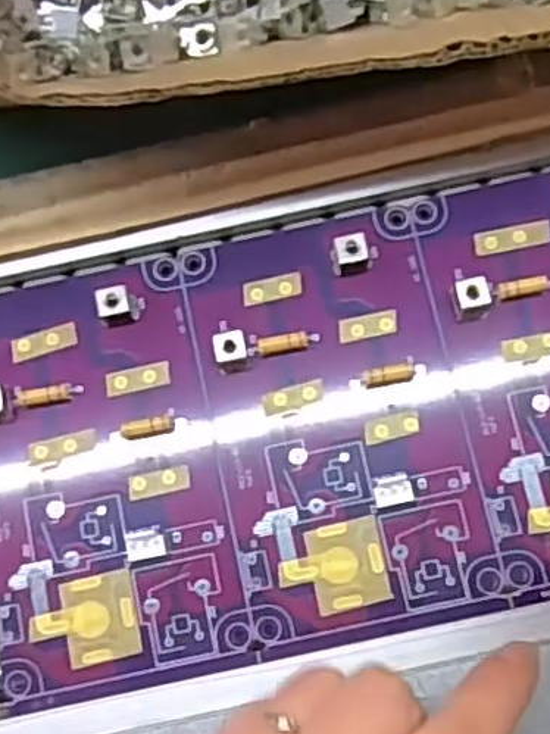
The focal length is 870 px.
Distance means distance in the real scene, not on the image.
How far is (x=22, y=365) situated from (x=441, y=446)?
0.483ft

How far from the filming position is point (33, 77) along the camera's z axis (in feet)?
0.954

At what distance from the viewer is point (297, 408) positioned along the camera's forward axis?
295 mm

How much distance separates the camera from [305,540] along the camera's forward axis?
0.282m

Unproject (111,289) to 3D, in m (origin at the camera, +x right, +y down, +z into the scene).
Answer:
(-0.056, -0.026, 0.300)

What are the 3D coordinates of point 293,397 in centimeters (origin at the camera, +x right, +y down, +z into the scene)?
(0.6, 1.1, 29.6)

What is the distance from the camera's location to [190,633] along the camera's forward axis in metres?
0.276

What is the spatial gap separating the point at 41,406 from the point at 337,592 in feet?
0.387

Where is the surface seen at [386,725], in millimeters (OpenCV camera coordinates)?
(26, 85, 199)

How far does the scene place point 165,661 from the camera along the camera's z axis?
0.274 metres

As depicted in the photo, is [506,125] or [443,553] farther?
[506,125]

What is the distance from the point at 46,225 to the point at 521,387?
0.564 ft

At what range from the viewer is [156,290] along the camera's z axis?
1.013 ft

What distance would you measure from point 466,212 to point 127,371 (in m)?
0.132

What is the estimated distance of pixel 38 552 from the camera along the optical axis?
0.286 metres

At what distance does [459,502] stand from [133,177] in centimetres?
15.6

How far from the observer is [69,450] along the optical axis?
0.970 feet

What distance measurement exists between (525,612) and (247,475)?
100 millimetres

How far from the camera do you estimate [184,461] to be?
29.0 centimetres
